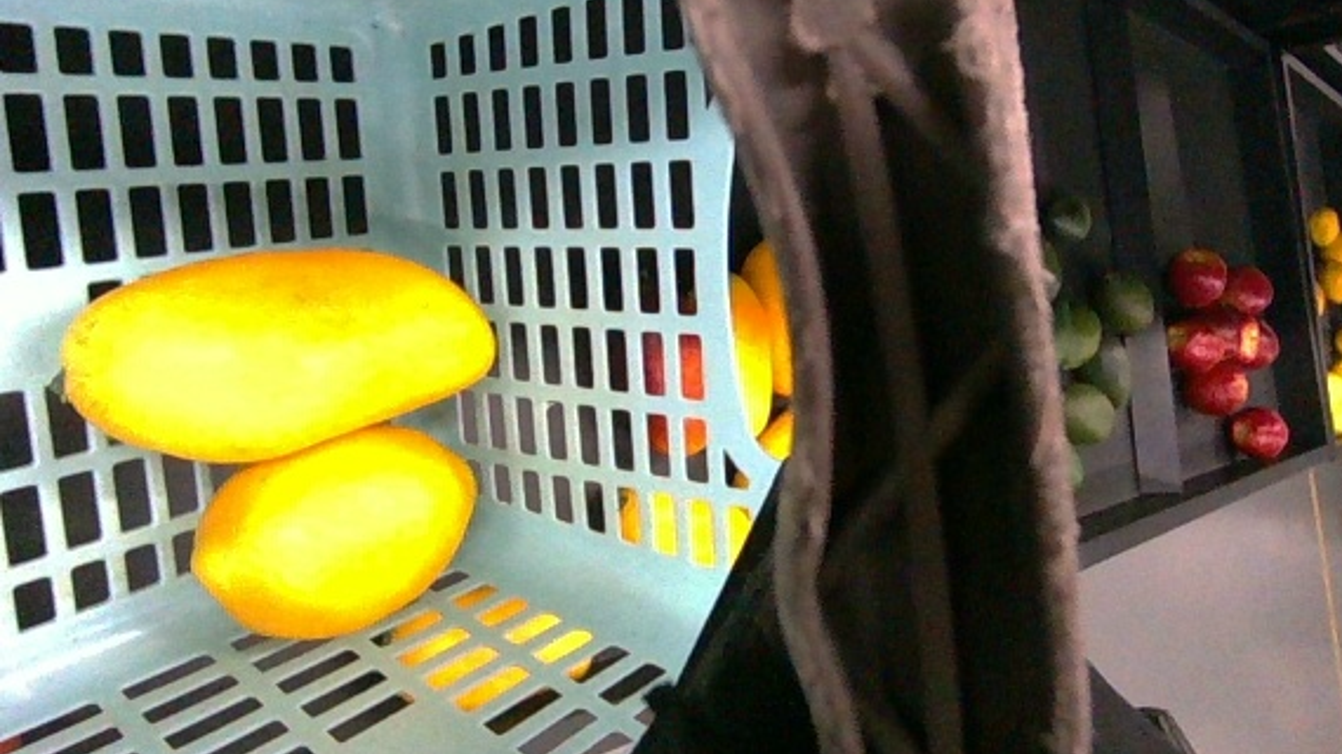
Q1. Which horizontal direction must the long mango itself travel to be centred in the picture?
A1. right

Q2. Is the rounder lemon too wide for a 4 inches grip?
A2. nope

Q3. In the image, to move the long mango to the rounder lemon, is the direction down or up?
A3. down

